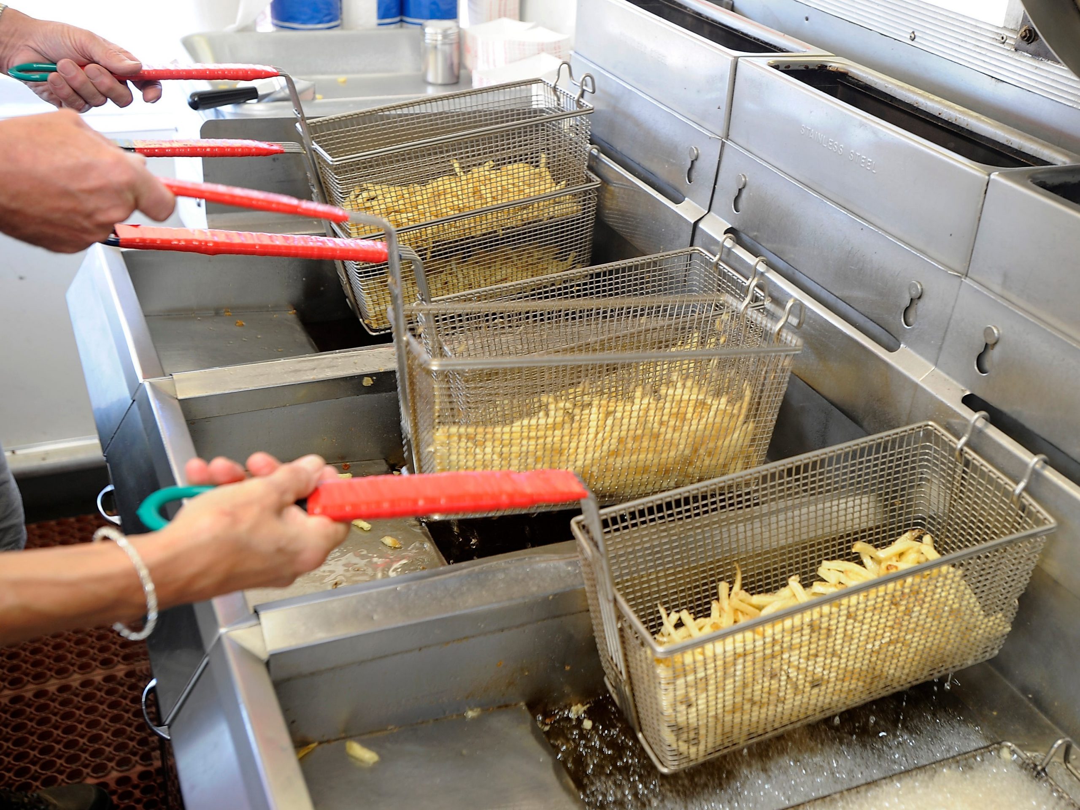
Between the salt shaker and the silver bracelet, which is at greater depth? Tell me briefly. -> Looks like the salt shaker.
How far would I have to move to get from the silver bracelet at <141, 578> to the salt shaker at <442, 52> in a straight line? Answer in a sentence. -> It's about 130.2 cm.
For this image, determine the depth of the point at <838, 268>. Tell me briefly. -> About 112.0 cm.
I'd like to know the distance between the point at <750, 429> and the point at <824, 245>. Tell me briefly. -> Approximately 18.6 cm.
